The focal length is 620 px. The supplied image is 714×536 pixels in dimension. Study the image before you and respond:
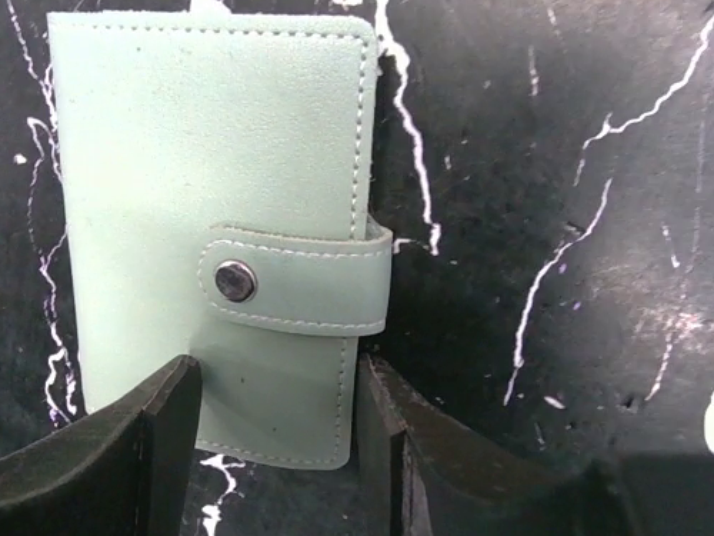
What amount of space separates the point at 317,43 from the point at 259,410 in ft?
0.276

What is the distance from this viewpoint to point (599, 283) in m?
0.133

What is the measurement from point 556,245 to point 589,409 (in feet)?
0.126

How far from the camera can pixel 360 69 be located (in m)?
0.119

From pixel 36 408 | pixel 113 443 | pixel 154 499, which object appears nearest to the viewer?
pixel 113 443

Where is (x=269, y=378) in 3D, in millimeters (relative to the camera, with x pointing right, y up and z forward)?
(-21, -26, 144)

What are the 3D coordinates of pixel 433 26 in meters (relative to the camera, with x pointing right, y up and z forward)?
(0.015, 0.048, 0.127)

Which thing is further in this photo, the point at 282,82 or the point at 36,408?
the point at 36,408

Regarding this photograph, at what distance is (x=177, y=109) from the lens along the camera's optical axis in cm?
12.9

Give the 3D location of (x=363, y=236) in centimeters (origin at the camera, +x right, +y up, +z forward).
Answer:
(0.1, 0.6, 12.9)

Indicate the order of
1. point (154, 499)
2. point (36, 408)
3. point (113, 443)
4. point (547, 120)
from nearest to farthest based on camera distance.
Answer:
point (113, 443), point (154, 499), point (547, 120), point (36, 408)

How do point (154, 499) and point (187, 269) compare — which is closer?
point (154, 499)

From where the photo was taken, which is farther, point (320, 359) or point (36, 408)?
point (36, 408)

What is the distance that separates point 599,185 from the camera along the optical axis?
127mm

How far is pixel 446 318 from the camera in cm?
14.4

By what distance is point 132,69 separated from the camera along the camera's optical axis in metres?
0.129

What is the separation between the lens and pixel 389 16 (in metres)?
0.129

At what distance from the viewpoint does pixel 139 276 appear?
14.4 centimetres

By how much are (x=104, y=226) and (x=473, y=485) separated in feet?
0.356

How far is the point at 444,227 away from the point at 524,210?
0.055ft

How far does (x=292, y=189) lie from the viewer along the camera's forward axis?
128 mm

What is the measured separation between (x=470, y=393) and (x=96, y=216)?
0.098 meters
